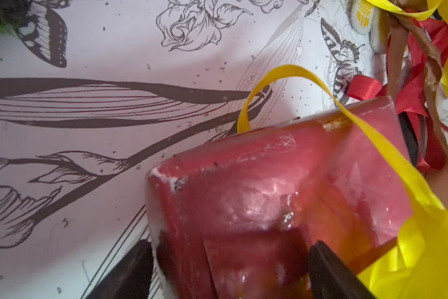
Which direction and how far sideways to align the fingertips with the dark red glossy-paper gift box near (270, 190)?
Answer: Right by 1.5 centimeters.
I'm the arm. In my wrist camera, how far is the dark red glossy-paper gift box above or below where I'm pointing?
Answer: Up by 2.7 centimeters.
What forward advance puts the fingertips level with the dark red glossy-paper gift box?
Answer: 0.6 centimeters.
